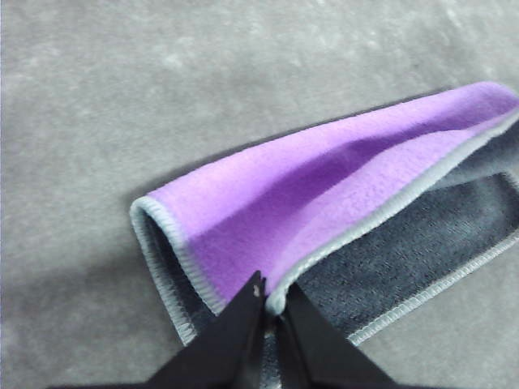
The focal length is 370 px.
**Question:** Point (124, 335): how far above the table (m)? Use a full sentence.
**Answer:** Relative to the table, the height of point (124, 335) is 0.000 meters.

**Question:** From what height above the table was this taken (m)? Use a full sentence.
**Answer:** The camera is 0.169 meters above the table.

